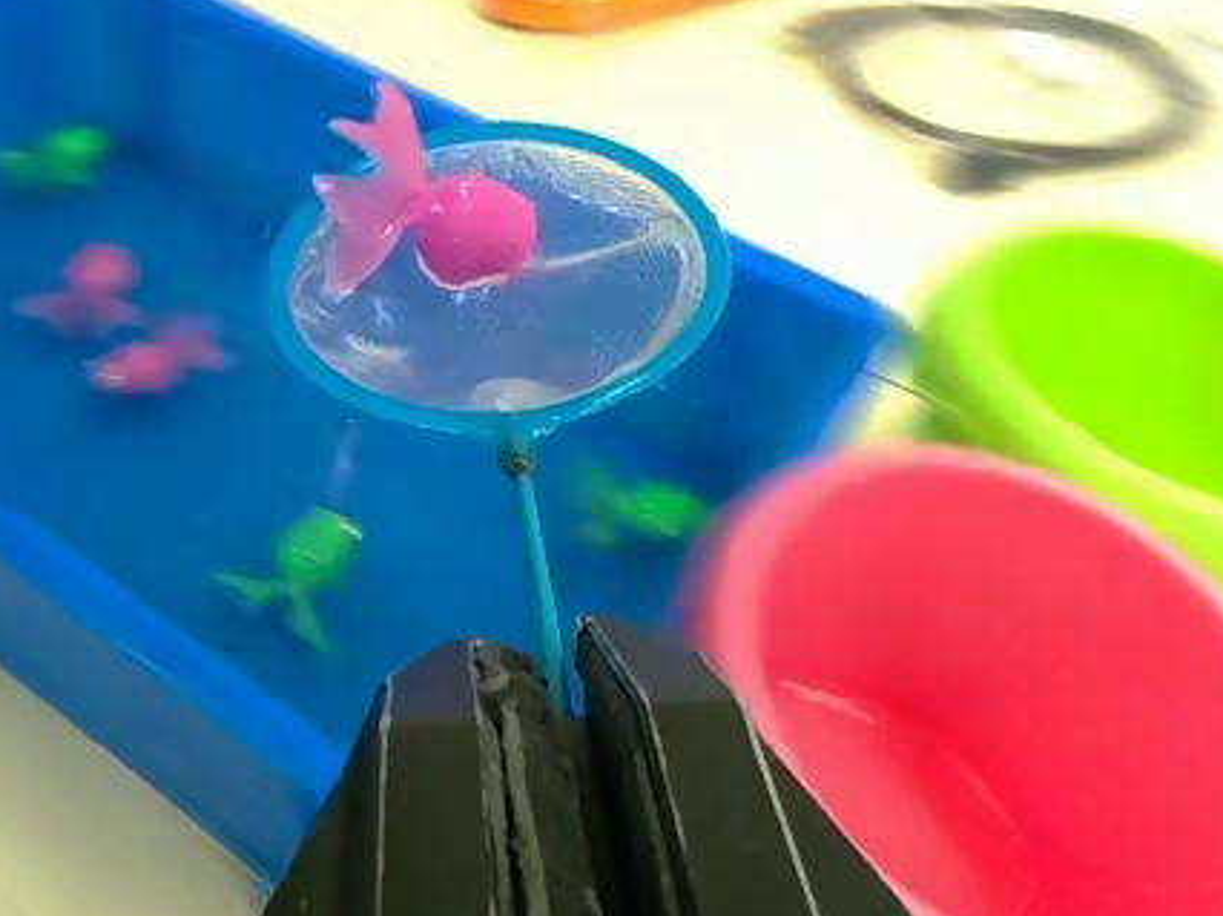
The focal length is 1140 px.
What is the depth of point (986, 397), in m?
0.279
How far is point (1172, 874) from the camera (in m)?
0.209
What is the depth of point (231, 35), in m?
0.340
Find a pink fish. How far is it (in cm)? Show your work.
Position in the image: (429, 208)
Endpoints: (320, 190), (498, 181)
Apparent size = √((498 - 320)² + (190 - 181)²) = 178 px
Real size ≈ 3.1 cm
Distance from the camera = focal length × real size / apparent size = 1140 × 3.1 / 178 = 19.9 cm
